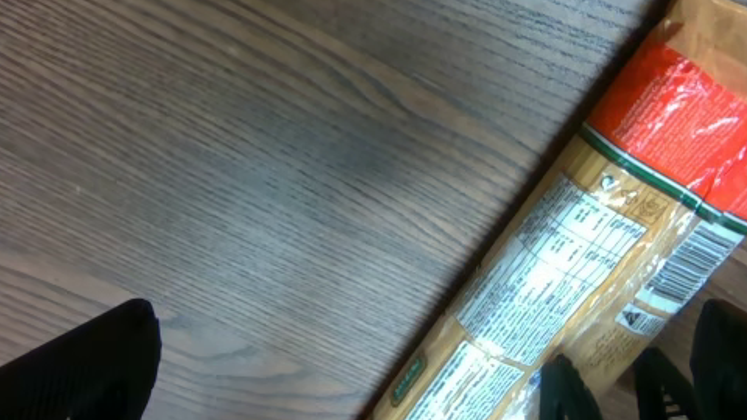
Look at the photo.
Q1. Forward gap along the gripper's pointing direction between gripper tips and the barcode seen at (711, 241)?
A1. 3.7 in.

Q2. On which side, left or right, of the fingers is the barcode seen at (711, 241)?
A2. Right.

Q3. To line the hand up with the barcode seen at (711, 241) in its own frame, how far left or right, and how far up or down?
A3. 4.7 in to the right, 1.9 in down.

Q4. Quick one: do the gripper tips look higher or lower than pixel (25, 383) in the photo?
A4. Higher.

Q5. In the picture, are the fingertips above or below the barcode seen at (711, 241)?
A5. Below.

